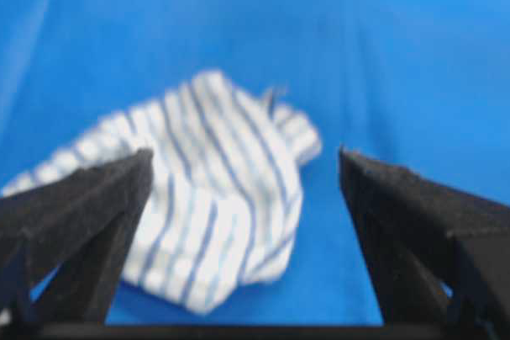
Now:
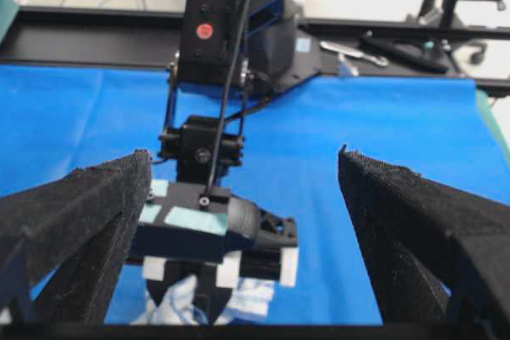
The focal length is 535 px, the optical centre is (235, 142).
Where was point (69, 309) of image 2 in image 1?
on the gripper
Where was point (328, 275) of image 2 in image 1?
[378, 137]
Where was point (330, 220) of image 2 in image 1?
[383, 68]
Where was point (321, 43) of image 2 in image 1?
out of view
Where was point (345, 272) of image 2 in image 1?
[399, 134]
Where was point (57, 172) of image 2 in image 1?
[42, 0]
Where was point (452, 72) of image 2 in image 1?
out of view
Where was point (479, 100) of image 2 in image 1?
out of view
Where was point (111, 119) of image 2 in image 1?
out of view
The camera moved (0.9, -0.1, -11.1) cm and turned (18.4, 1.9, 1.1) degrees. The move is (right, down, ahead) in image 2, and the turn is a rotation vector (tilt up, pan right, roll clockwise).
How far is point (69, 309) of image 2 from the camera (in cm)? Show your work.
Match in image 1: it moves with the camera, so can't triangulate
Estimated depth ~ 12.5 cm
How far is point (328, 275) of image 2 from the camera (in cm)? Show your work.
Match in image 1: (378, 137)
Lens distortion: small
Without the rotation = (378, 137) rotated by (-18.4, -1.9, -1.1) degrees = (367, 311)
Shift in x = 367 - 328 = 39 px
Pixels from centre = 367 - 235 = 132 px
Depth = (focal length * move right - pixels from centre * move ahead) / shift = (535 * 0.9 - 132 * (-11.1)) / 39 = (481.5 - (-1465.2)) / 39 = 1946.7 / 39 = 49.9 cm
